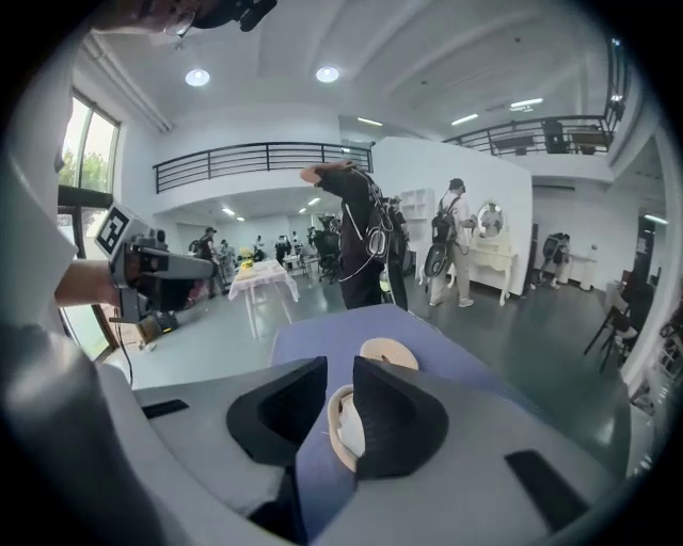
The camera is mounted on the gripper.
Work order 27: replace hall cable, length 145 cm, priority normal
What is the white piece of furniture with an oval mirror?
A dressing table
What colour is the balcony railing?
The balcony railing is black.
Can you tell how far pixel (x=392, y=178) is from the camera in feet?
11 feet
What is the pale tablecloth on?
The pale tablecloth is on a table in the background.
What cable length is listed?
145 cm
